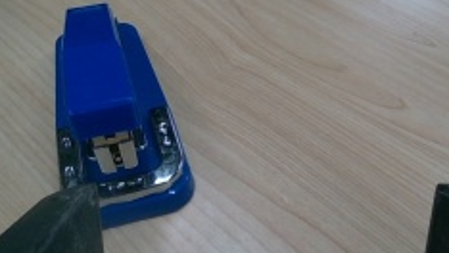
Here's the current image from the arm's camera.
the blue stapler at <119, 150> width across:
5.3 cm
